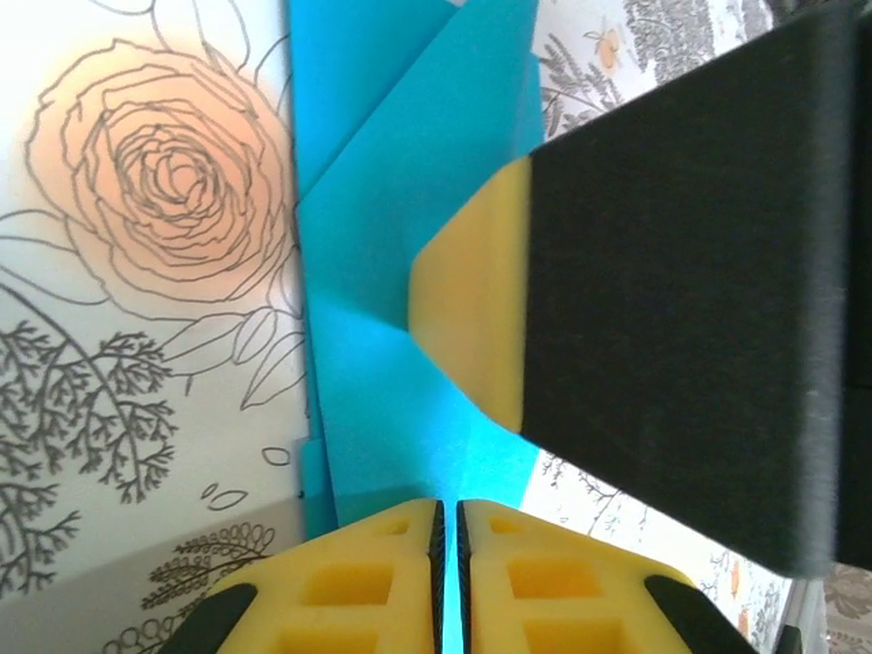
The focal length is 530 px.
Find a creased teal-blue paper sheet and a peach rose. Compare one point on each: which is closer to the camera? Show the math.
Creased teal-blue paper sheet: pixel (403, 435), depth ≈ 10.8 cm
Peach rose: pixel (158, 153), depth ≈ 7.7 cm
Comparison: 7.7 < 10.8
Answer: peach rose
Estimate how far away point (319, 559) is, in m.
0.069
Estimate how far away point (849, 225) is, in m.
0.053
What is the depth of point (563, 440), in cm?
6.6
